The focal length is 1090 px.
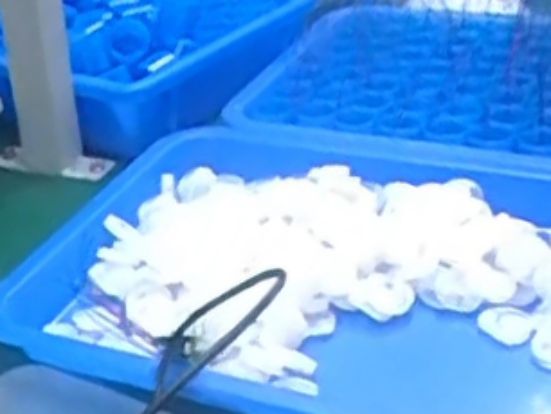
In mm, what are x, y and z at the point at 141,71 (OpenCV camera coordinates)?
(-95, -96, 769)

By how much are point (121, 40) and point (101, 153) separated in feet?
0.27

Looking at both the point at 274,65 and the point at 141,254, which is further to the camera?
the point at 274,65

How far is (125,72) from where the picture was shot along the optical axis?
763 mm

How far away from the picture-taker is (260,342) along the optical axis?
553 millimetres

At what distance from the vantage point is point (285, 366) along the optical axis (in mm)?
541

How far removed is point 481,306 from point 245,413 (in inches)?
5.72

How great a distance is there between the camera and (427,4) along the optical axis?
0.91m

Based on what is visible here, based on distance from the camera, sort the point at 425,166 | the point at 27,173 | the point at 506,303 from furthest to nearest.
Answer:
the point at 27,173, the point at 425,166, the point at 506,303

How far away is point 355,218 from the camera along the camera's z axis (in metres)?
0.65

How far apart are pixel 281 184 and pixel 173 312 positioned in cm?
13.3

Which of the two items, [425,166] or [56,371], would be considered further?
[425,166]

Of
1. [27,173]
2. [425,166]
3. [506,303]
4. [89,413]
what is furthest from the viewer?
[27,173]

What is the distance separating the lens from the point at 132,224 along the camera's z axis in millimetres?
665

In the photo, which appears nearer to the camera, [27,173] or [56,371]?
[56,371]

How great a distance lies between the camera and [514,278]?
0.60m

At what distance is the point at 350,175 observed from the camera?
2.252 feet

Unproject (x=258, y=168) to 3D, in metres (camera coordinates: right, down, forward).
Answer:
(-0.012, -0.025, 0.724)

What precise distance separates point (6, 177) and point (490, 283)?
36.2 cm

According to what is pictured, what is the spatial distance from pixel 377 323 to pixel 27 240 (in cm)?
27.2

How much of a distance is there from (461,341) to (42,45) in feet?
1.13

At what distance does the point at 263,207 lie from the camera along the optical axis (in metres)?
0.66

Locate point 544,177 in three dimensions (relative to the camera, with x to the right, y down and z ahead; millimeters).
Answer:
(158, -17, 668)
